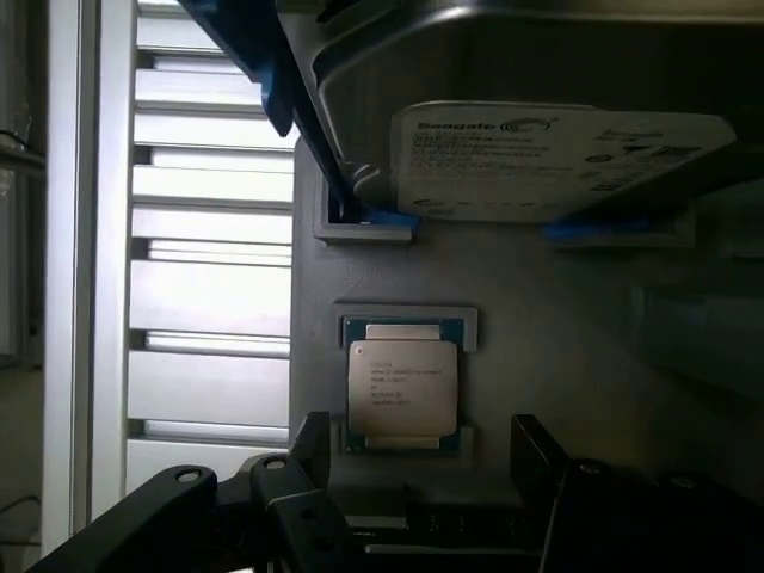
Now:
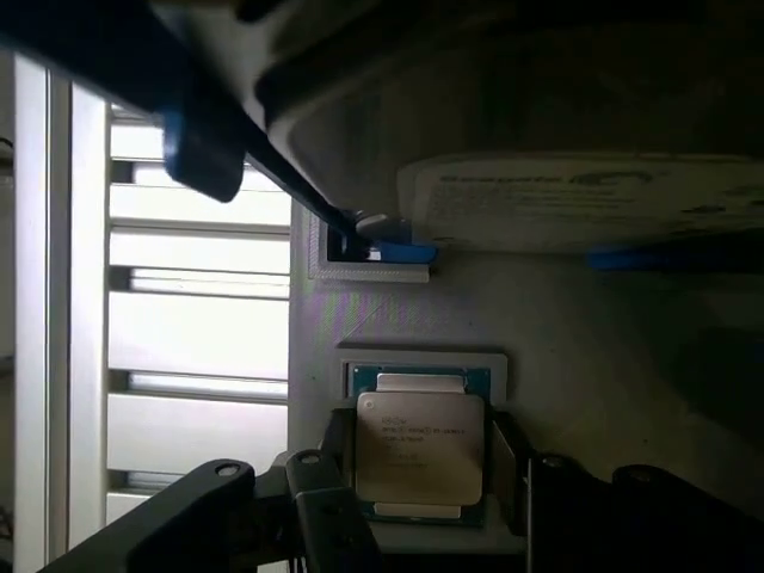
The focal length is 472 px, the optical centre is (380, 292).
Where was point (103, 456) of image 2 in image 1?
[123, 407]
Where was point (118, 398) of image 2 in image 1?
[138, 354]
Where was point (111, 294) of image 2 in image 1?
[132, 263]
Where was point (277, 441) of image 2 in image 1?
[280, 389]
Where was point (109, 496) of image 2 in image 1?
[129, 442]
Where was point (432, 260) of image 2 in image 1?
[415, 229]
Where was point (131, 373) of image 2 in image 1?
[150, 332]
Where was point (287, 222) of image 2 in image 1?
[288, 198]
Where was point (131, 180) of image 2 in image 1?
[150, 162]
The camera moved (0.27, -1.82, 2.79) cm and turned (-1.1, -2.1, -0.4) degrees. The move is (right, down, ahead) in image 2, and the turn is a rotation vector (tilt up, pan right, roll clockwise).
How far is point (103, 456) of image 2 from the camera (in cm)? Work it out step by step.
Match in image 1: (123, 407)
Lens distortion: small
With the camera's turn undone = (123, 407) rotated by (1.1, 2.1, 0.4) degrees = (145, 394)
Parallax in y = 394 - 456 = -62 px
Pixels from centre = 394 - 292 = 102 px
Depth = (focal length * move down - pixels from centre * move ahead) / parallax = (472 * (-1.82) - 102 * 2.79) / (-62) = (-859.04 - 284.58) / (-62) = -1143.62 / (-62) = 18.4 cm
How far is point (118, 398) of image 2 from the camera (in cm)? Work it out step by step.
Match in image 1: (138, 354)
Lens distortion: small
With the camera's turn undone = (138, 354) rotated by (1.1, 2.1, 0.4) degrees = (160, 342)
Parallax in y = 342 - 398 = -56 px
Pixels from centre = 342 - 292 = 50 px
Depth = (focal length * move down - pixels from centre * move ahead) / parallax = (472 * (-1.82) - 50 * 2.79) / (-56) = (-859.04 - 139.5) / (-56) = -998.54 / (-56) = 17.8 cm
